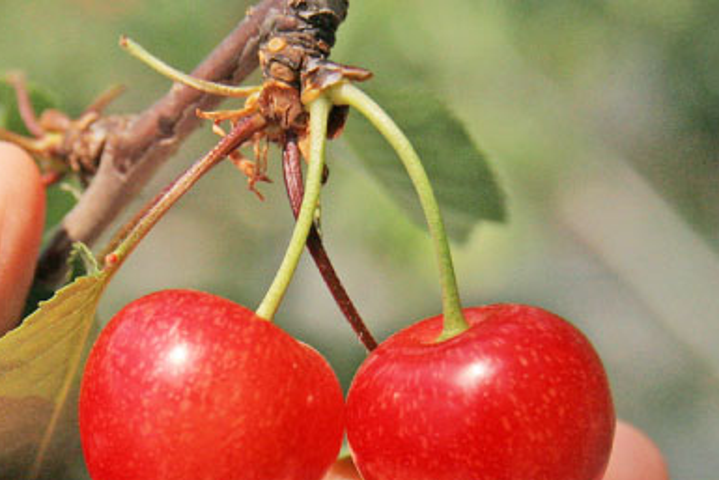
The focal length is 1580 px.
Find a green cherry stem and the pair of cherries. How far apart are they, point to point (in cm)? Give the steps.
Green cherry stem: pixel (422, 193), depth ~ 14.0 cm
Pair of cherries: pixel (288, 417), depth ~ 13.7 cm
Offset across the image ~ 2.3 cm
Depth offset = 14.0 - 13.7 = 0.3 cm
Distance = sqrt(offset across the image**2 + depth offset**2) = sqrt(2.3**2 + 0.3**2) = 2.3 cm
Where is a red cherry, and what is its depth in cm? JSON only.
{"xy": [484, 428], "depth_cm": 13.7}
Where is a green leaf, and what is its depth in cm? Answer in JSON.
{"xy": [0, 424], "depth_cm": 16.0}
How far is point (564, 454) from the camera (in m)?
0.138
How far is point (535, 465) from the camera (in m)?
0.137
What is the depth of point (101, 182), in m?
0.169
